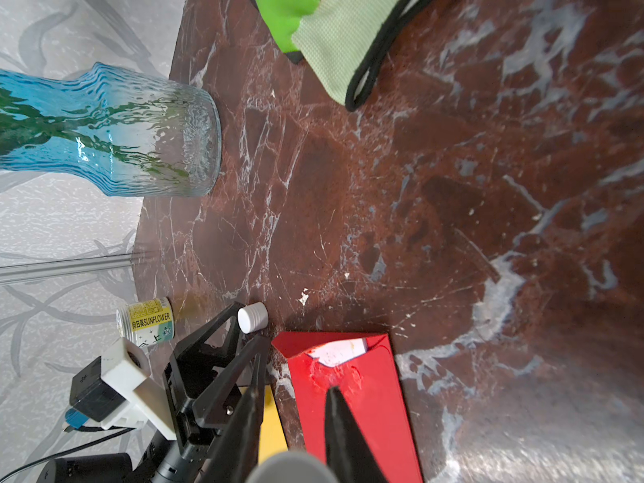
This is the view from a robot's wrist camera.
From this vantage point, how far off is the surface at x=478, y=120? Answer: It's 135 mm away.
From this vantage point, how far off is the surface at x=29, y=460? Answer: It's 519 mm away.
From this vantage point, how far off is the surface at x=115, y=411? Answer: It's 197 mm away.
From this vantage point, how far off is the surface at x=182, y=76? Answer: It's 368 mm away.
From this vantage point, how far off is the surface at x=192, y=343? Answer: It's 267 mm away.
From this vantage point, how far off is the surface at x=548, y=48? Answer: It's 117 mm away.
